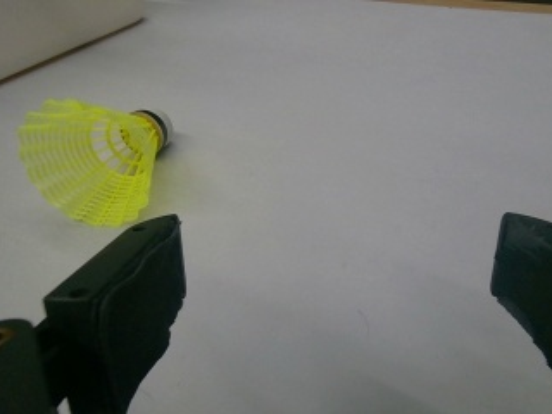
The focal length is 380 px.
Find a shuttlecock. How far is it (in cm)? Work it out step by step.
Location: (92, 169)
Endpoints: (81, 221), (98, 105)
Size in the image = sqrt((98 - 81)^2 + (221 - 105)^2) = 117 px
Real size: about 6.0 cm
Distance = focal length * real size / size in the image = 380 * 6.0 / 117 = 19.5 cm
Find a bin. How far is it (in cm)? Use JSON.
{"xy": [26, 33], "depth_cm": 33.2}
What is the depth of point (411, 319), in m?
0.141
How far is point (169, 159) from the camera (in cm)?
23.1
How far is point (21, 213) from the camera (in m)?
0.205
